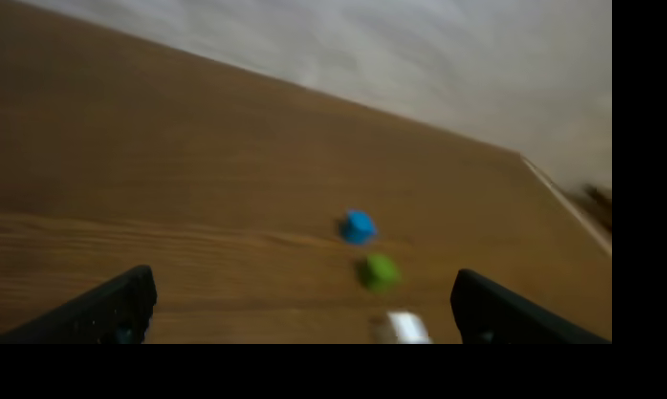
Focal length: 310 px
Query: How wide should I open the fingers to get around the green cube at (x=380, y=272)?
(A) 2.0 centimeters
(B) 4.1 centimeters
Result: B
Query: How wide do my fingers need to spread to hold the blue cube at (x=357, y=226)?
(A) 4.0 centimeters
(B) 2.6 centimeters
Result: A
